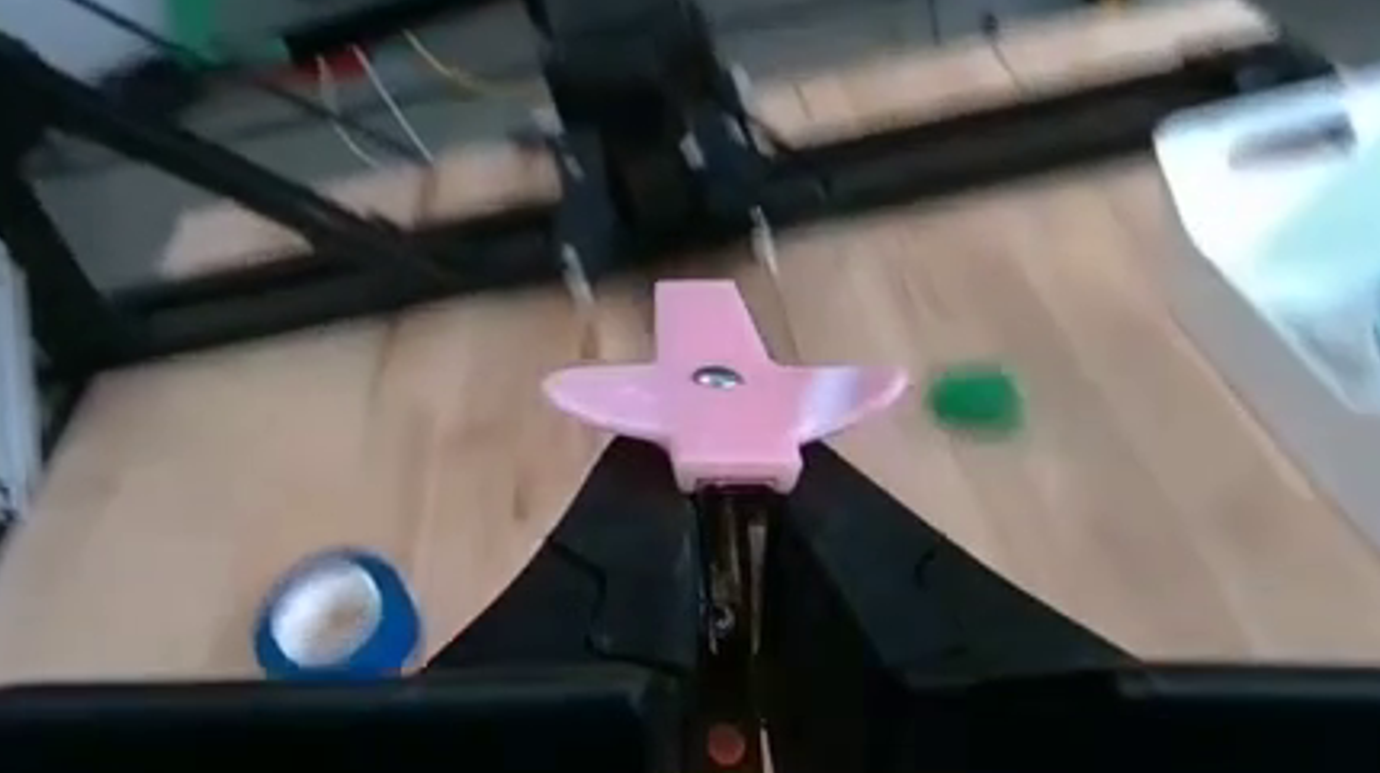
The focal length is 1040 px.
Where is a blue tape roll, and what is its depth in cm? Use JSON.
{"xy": [338, 620], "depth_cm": 41.7}
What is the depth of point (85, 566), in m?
0.51
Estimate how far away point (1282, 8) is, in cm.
247.0
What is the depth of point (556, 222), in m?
0.61
